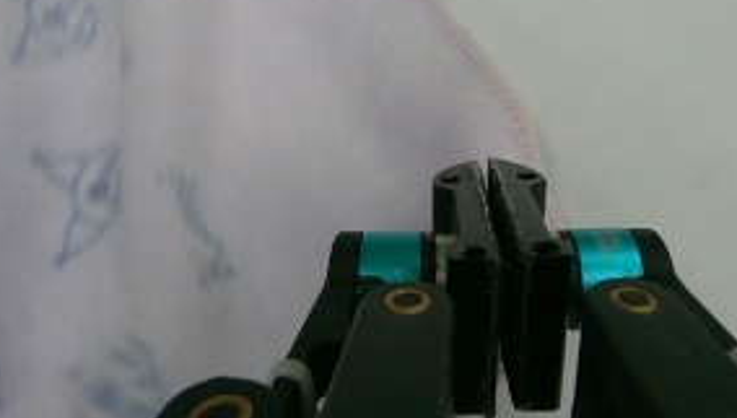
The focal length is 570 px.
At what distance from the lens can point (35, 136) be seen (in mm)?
176

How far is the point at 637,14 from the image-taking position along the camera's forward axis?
169 millimetres

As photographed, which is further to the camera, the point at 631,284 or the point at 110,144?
the point at 110,144

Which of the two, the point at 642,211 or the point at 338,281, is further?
the point at 642,211

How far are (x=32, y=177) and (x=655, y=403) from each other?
0.175 m

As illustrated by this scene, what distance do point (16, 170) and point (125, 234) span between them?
42 mm

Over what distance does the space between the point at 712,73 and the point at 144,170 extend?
6.72 inches

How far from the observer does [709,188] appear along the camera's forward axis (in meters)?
0.147

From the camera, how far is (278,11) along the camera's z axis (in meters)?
0.179

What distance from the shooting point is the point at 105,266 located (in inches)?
6.20

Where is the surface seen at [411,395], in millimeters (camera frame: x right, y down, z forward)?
(4, 19, 57)

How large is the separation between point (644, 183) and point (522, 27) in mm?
61

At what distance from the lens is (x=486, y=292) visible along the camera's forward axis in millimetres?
81

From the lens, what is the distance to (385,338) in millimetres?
65

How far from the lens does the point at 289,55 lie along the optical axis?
0.174 meters

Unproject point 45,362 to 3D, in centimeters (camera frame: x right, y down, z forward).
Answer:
(-7.7, 3.7, 14.4)

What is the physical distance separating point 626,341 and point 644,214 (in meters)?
0.099

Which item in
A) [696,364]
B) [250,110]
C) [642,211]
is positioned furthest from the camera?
[250,110]

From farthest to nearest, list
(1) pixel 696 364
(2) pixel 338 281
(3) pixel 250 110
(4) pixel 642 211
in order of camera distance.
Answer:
(3) pixel 250 110 > (4) pixel 642 211 > (2) pixel 338 281 > (1) pixel 696 364

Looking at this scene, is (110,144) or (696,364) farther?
(110,144)

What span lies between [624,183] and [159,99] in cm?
13.7

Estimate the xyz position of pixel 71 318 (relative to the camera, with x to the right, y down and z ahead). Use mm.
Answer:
(-74, 27, 150)

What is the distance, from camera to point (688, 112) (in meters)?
0.156
